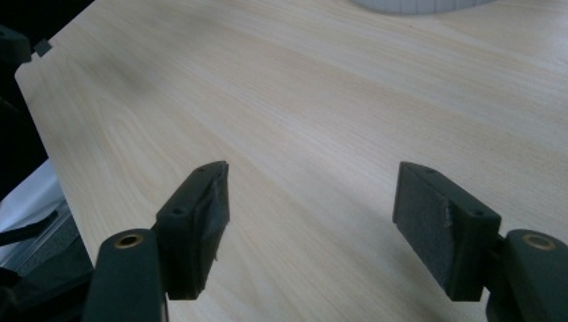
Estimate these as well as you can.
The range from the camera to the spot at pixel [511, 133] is 5.1 in.
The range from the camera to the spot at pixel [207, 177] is 3.4 in.
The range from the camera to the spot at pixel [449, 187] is 3.1 in.
